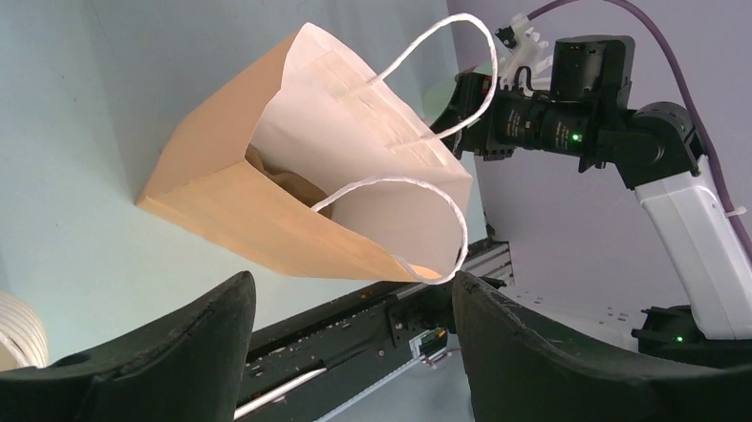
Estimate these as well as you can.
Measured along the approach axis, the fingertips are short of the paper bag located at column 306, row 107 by 246 mm.
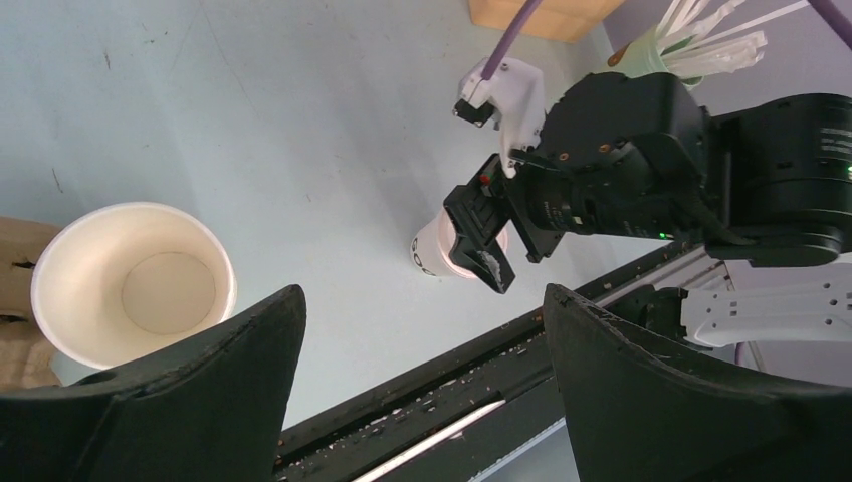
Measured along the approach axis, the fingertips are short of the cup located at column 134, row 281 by 90 mm.
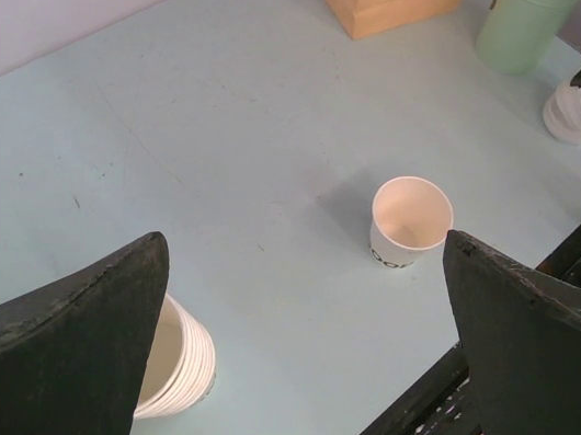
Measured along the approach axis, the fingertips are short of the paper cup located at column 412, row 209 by 258 mm.
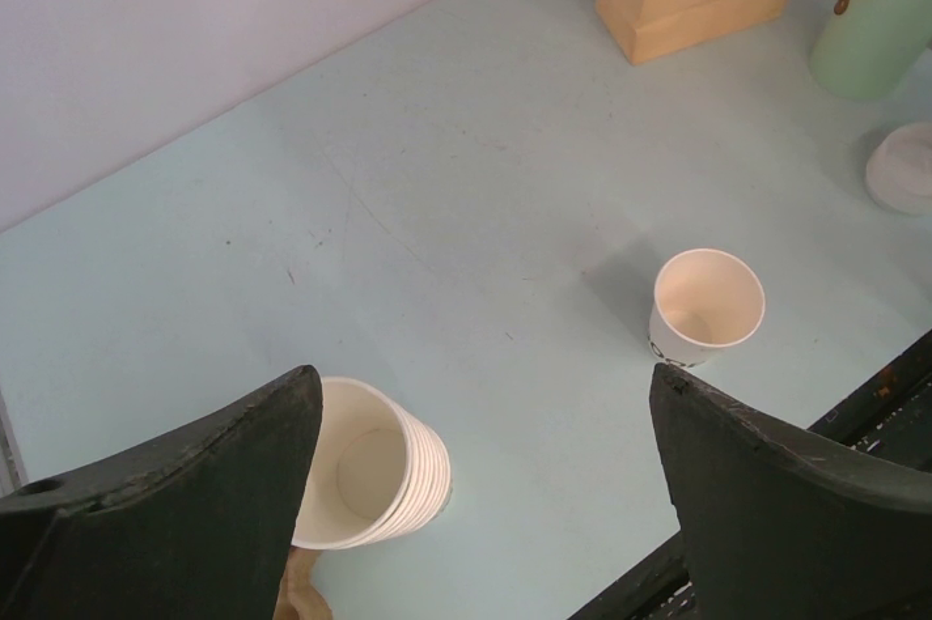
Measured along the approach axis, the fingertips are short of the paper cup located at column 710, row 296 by 257 mm.
